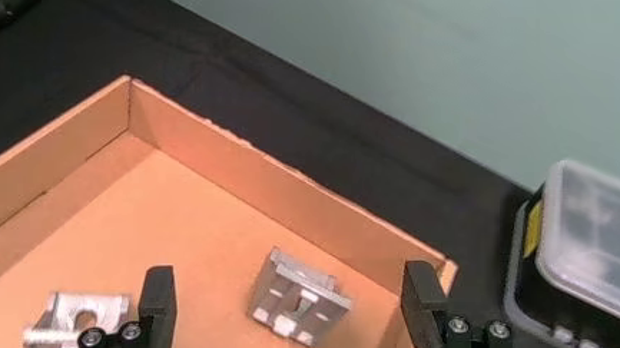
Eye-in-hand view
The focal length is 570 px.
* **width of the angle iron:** 40 mm
